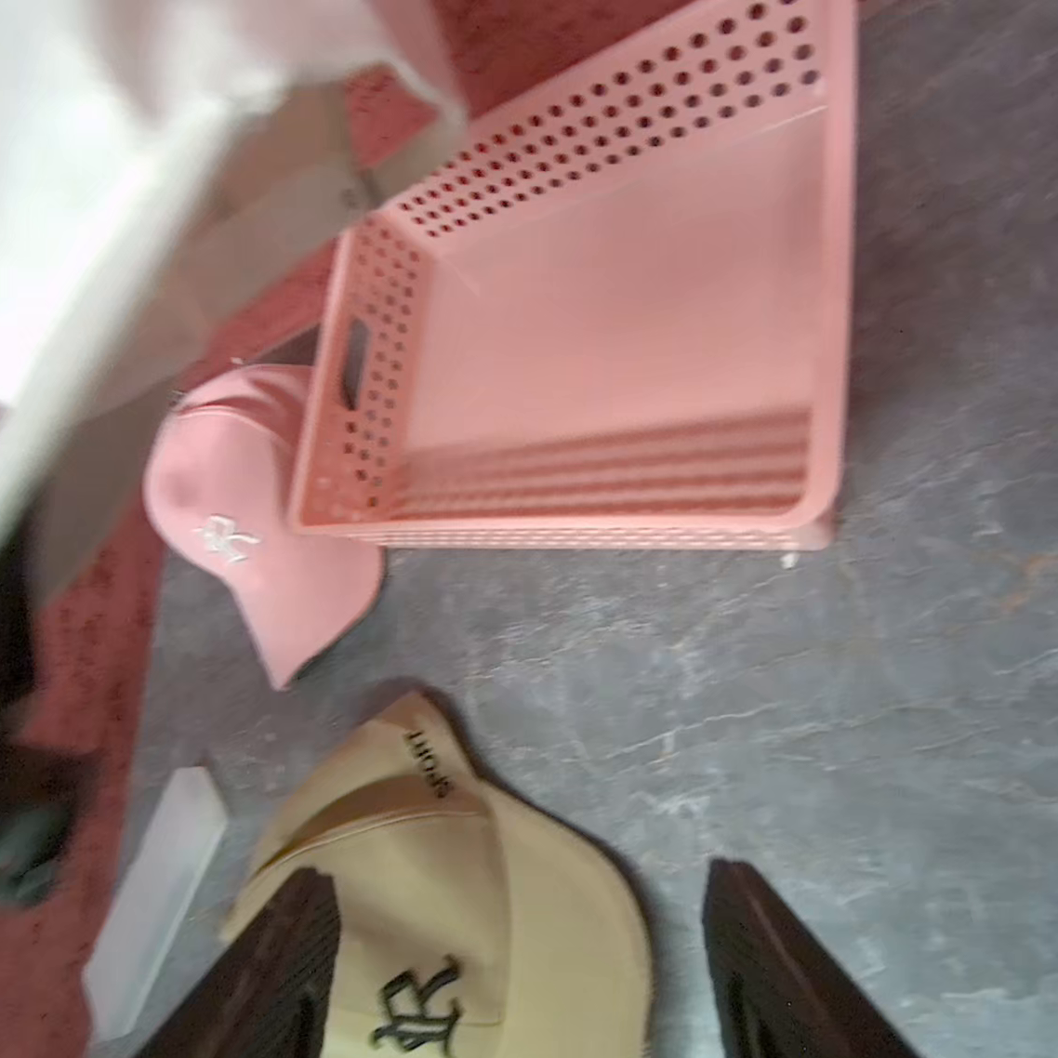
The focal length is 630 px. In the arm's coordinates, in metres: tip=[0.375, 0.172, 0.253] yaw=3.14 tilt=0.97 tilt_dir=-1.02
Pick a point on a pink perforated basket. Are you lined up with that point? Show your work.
Pink perforated basket: pixel (367, 388)
Spot straight below the gripper: (848, 811)
Error right in the image: about -0.276 m
Error up in the image: about 0.268 m
Image right, in the arm's axes = (cos(yaw), sin(yaw)) = (cos(3.14), sin(3.14)) = (-1.000, 0.002)
Image up, in the arm's axes = (-sin(yaw), cos(yaw)) = (-0.002, -1.000)
Move = error right * image right + error up * image up = -0.276 * (-1.000, 0.002) + 0.268 * (-0.002, -1.000) = (0.275, -0.269) m
Target = tip + move = (0.375, 0.172) + (0.275, -0.269) = (0.650, -0.097) m
Length of the move = sqrt(0.275^2 + (-0.269)^2) = 0.385 m
Lined up (within 0.02 m)? 0.385 >= 0.02, so no
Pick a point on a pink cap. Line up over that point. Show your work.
Pink cap: pixel (251, 522)
Spot straight below the gripper: (848, 811)
Error right in the image: about -0.371 m
Error up in the image: about 0.180 m
Image right, in the arm's axes = (cos(yaw), sin(yaw)) = (cos(3.14), sin(3.14)) = (-1.000, 0.002)
Image up, in the arm's axes = (-sin(yaw), cos(yaw)) = (-0.002, -1.000)
Move = error right * image right + error up * image up = -0.371 * (-1.000, 0.002) + 0.180 * (-0.002, -1.000) = (0.371, -0.181) m
Target = tip + move = (0.375, 0.172) + (0.371, -0.181) = (0.746, -0.009) m
Length of the move = sqrt(0.371^2 + (-0.181)^2) = 0.413 m
Lined up before the move (within 0.02 m)? 0.413 >= 0.02, so no
